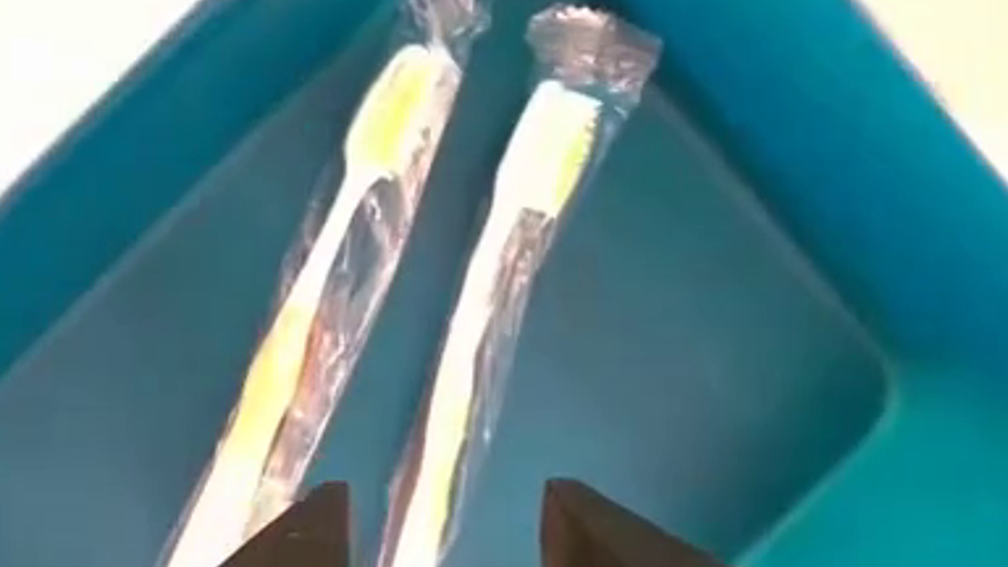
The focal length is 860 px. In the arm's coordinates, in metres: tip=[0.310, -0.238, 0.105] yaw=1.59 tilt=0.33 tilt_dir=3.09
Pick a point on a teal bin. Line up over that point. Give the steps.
Teal bin: at (914, 413)
Spot straight below the gripper: (418, 451)
Offset right in the image ≈ 0.129 m
Offset up in the image ≈ 0.009 m
Image right, in the arm's axes = (cos(yaw), sin(yaw)) = (cos(1.59), sin(1.59)) = (-0.019, 1.000)
Image up, in the arm's axes = (-sin(yaw), cos(yaw)) = (-1.000, -0.019)
Move = offset right × image right + offset up × image up = 0.129 × (-0.019, 1.000) + 0.009 × (-1.000, -0.019) = (-0.011, 0.129) m
Target = tip + move = (0.310, -0.238) + (-0.011, 0.129) = (0.299, -0.109) m
Length of the move = √((-0.011)² + 0.129²) = 0.129 m
Lined up before moving (within 0.02 m)? 0.129 ≥ 0.02, so no
